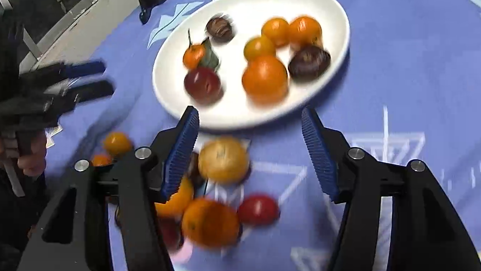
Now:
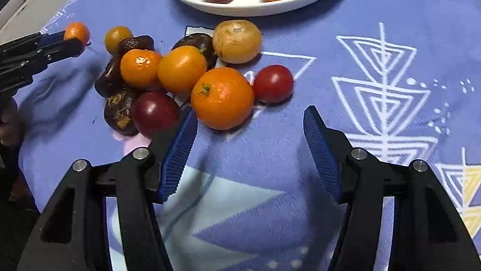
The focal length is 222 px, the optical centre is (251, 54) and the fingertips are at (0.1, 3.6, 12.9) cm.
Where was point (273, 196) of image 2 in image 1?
out of view
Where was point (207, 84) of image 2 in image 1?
[192, 223]
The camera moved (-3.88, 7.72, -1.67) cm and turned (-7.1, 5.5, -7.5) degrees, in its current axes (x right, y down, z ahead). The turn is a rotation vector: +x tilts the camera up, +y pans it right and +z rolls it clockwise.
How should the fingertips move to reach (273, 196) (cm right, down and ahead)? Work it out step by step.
In image 1: out of view, so can't triangulate
Estimated depth ≈ 11.7 cm
Right of the camera ≈ 1.4 cm
Down from the camera ≈ 8.8 cm
Offset = (right, down, depth) - fingertips = (1.4, 8.8, 11.7) - (0.1, 3.6, 12.9) = (1.3, 5.2, -1.2) cm
Between the fingers? no
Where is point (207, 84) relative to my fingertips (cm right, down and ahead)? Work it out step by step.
In image 1: (192, 223)
Lens distortion: too large to triangulate
Estimated depth ≈ 14.6 cm
Right of the camera = (x - centre x) × depth / focal length = (207 - 251) × 14.6 / 222 = -2.9 cm
Down from the camera = (y - centre y) × depth / focal length = (84 - 54) × 14.6 / 222 = 2.0 cm
Offset = (right, down, depth) - fingertips = (-2.9, 2.0, 14.6) - (0.1, 3.6, 12.9) = (-3.0, -1.6, 1.7) cm
Between the fingers? no
